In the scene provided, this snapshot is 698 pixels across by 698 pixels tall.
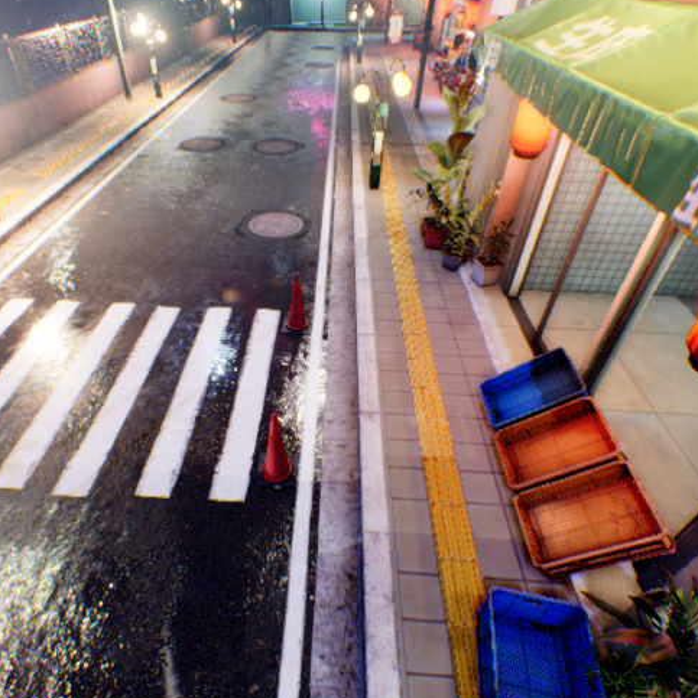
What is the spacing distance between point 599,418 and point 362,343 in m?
2.75

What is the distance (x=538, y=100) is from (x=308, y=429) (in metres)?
3.69

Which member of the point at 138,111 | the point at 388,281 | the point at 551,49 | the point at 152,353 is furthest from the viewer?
the point at 138,111

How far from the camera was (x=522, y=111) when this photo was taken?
565 cm

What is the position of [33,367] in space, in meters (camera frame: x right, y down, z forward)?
(-3.99, 0.24, 5.52)

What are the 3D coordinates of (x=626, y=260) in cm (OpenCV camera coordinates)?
(391, -125, 694)

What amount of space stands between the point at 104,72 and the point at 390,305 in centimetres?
1449

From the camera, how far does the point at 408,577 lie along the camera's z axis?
3.76 m

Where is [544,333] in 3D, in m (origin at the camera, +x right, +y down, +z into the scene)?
(2.57, -0.21, 6.43)

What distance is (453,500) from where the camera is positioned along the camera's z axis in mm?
4325

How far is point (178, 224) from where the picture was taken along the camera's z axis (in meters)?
8.79

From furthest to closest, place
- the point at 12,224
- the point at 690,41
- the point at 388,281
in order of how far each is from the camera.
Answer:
the point at 12,224, the point at 388,281, the point at 690,41

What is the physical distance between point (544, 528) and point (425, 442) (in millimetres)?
1268

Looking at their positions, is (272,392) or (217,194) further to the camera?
(217,194)

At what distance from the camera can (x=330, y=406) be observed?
538 centimetres

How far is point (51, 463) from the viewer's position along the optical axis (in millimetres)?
4496

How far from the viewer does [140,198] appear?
965 centimetres

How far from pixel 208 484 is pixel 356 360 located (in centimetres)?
243

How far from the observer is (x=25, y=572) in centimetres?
367

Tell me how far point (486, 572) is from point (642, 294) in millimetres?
2720

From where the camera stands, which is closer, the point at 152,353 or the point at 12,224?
the point at 152,353

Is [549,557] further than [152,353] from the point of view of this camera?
No

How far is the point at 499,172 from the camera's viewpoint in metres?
6.67
